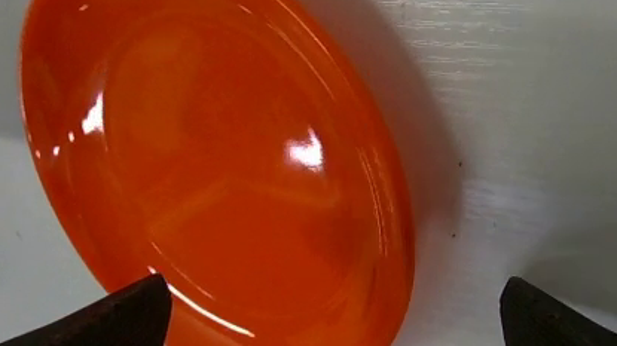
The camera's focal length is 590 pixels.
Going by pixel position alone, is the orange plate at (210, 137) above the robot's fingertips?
Yes
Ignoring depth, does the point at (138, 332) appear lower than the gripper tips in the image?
Yes
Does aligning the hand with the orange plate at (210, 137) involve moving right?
No
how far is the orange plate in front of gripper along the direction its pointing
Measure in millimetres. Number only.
51
